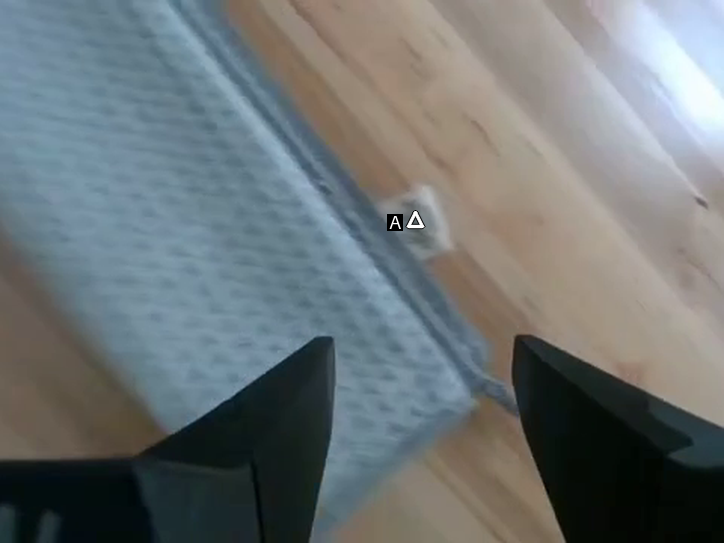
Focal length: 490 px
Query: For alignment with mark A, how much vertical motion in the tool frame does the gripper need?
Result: 1.0 cm up
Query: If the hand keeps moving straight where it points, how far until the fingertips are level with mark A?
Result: 8.2 cm
